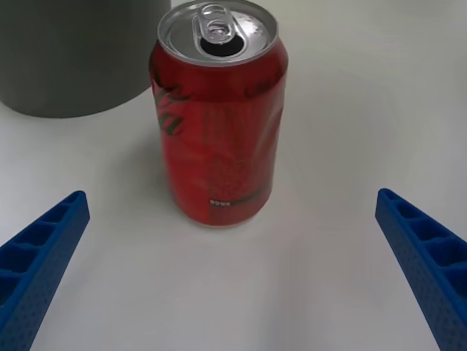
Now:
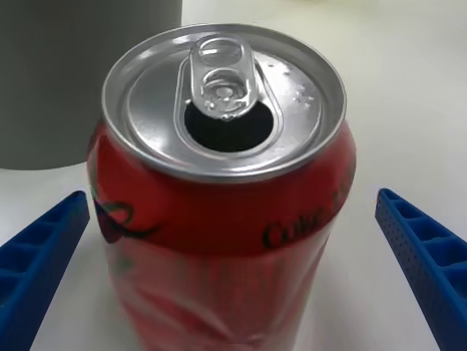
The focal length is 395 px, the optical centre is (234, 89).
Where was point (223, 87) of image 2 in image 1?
[217, 29]
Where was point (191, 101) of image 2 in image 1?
[202, 37]
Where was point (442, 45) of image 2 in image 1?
[371, 3]
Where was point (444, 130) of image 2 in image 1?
[368, 65]
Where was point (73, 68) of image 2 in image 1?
[105, 36]
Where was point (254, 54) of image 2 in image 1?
[231, 12]
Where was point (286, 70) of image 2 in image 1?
[248, 19]
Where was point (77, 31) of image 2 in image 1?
[107, 10]
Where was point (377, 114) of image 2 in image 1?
[321, 58]
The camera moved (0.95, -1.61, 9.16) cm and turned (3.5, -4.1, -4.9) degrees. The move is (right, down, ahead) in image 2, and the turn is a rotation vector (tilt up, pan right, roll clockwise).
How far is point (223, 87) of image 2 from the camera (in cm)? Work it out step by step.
Same point in image 1: (217, 29)
Lens distortion: small
Without the rotation = (217, 29) rotated by (-3.5, 4.1, 4.9) degrees = (249, 53)
Disparity in y = 53 - 87 = -34 px
Pixels from centre = 53 - 89 = -36 px
Depth = (focal length * move down - pixels from centre * move ahead) / disparity = (395 * (-1.61) - (-36) * 9.16) / (-34) = (-635.95 - (-329.76)) / (-34) = -306.19 / (-34) = 9.0 cm
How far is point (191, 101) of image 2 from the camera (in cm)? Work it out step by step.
Same point in image 1: (202, 37)
Lens distortion: small
Without the rotation = (202, 37) rotated by (-3.5, 4.1, 4.9) degrees = (234, 60)
Disparity in x = 234 - 191 = 43 px
Pixels from centre = 234 - 234 = 0 px
Depth = (focal length * move right - pixels from centre * move ahead) / disparity = (395 * 0.95 - 0 * 9.16) / 43 = (375.25 - 0) / 43 = 375.25 / 43 = 8.7 cm
